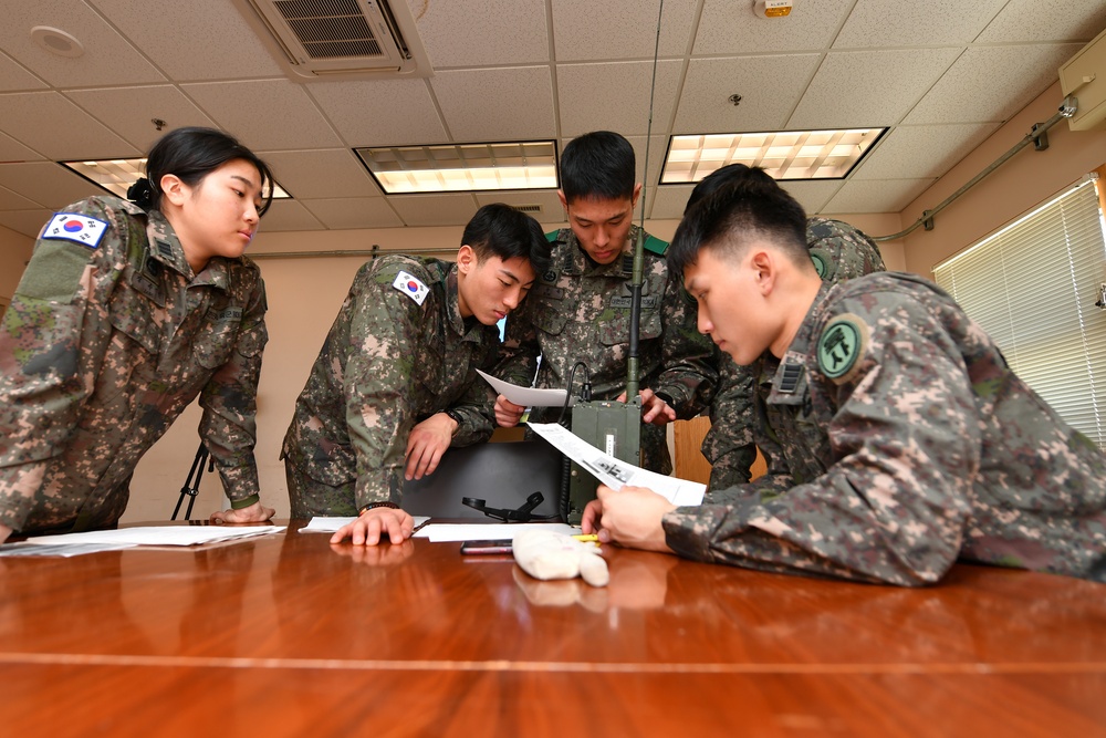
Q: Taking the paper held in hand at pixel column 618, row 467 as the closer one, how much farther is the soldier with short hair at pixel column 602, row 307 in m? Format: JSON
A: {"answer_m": 0.62}
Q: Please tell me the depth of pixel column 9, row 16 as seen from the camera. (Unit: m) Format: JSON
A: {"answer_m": 2.11}
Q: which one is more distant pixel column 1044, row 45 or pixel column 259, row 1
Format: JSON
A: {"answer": "pixel column 1044, row 45"}
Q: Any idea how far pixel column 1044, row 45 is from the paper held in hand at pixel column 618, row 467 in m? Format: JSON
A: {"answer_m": 2.37}
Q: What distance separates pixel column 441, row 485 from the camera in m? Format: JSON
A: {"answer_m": 1.48}
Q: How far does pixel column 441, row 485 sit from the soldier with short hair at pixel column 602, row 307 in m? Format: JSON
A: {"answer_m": 0.52}
